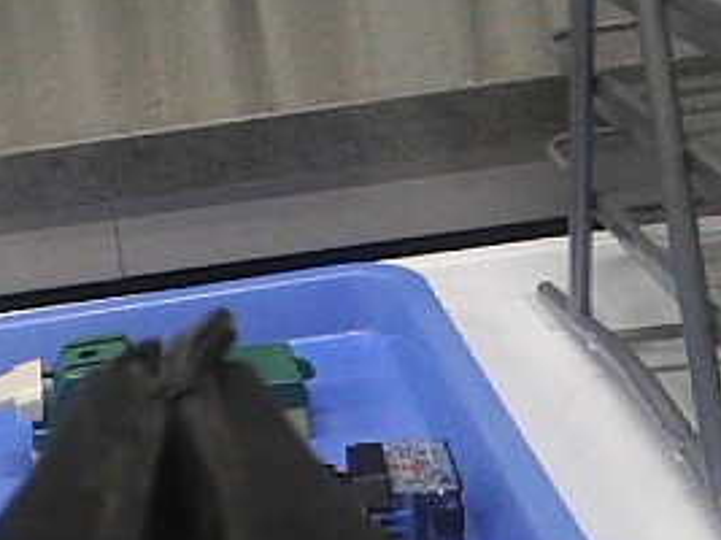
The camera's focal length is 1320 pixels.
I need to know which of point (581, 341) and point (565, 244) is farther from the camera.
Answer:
point (565, 244)
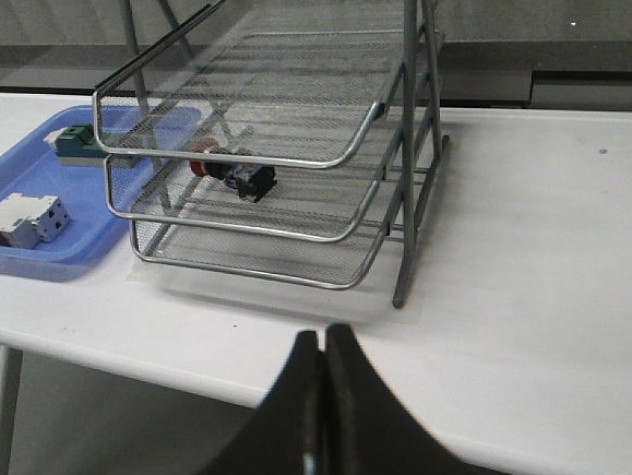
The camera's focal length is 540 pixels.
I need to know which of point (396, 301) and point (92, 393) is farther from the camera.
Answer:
point (92, 393)
